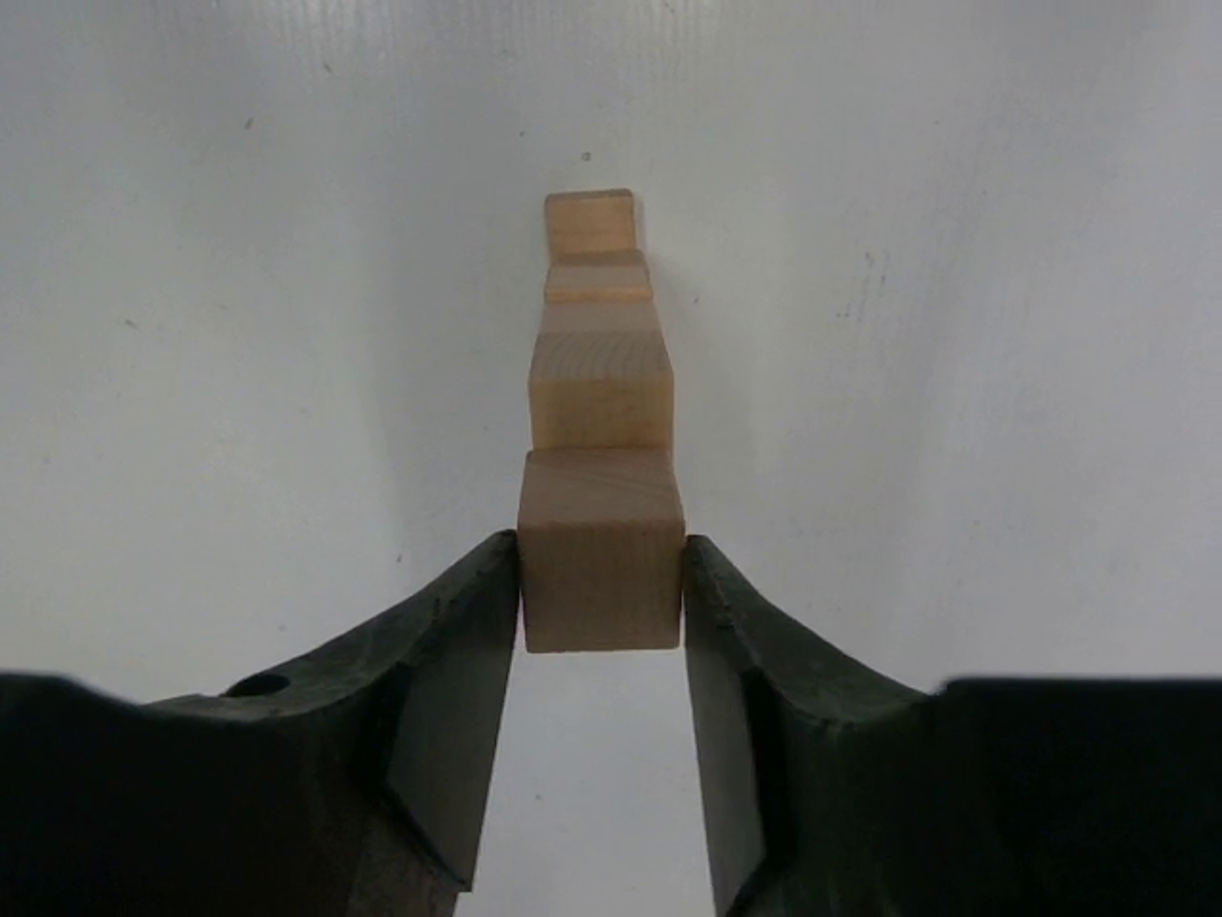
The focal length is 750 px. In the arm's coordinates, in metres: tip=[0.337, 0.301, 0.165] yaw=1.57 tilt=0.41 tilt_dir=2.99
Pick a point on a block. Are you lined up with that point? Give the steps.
Block: at (602, 522)
Going straight down, the gripper lands at: (599, 547)
Gap right in the picture ≈ 0.000 m
Gap up in the picture ≈ 0.013 m
Picture right, in the arm's axes = (cos(yaw), sin(yaw)) = (cos(1.57), sin(1.57)) = (0.001, 1.000)
Picture up, in the arm's axes = (-sin(yaw), cos(yaw)) = (-1.000, 0.001)
Move = gap right * picture right + gap up * picture up = 0.000 * (0.001, 1.000) + 0.013 * (-1.000, 0.001) = (-0.013, 0.000) m
Target = tip + move = (0.337, 0.301) + (-0.013, 0.000) = (0.324, 0.301) m
Length of the move = sqrt((-0.013)^2 + 0.000^2) = 0.013 m
Lined up (within 0.02 m)? 0.013 < 0.02, so yes
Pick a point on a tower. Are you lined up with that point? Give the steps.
Tower: at (602, 373)
Going straight down, the gripper lands at: (599, 547)
Gap right in the picture ≈ 0.001 m
Gap up in the picture ≈ 0.030 m
Picture right, in the arm's axes = (cos(yaw), sin(yaw)) = (cos(1.57), sin(1.57)) = (0.001, 1.000)
Picture up, in the arm's axes = (-sin(yaw), cos(yaw)) = (-1.000, 0.001)
Move = gap right * picture right + gap up * picture up = 0.001 * (0.001, 1.000) + 0.030 * (-1.000, 0.001) = (-0.030, 0.001) m
Target = tip + move = (0.337, 0.301) + (-0.030, 0.001) = (0.307, 0.302) m
Length of the move = sqrt((-0.030)^2 + 0.001^2) = 0.030 m
Lined up (within 0.02 m)? 0.030 >= 0.02, so no
